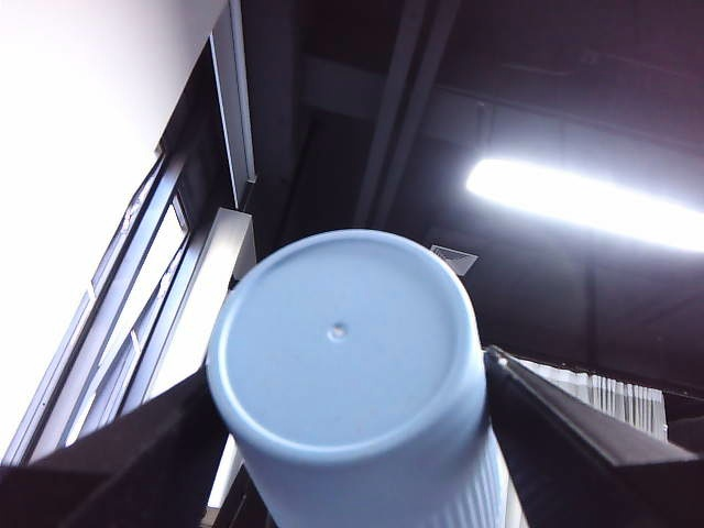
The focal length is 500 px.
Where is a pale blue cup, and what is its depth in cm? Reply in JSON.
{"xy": [345, 367], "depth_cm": 9.5}
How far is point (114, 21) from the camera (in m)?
1.264
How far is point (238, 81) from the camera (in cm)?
268.2
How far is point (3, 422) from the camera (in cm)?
127.8
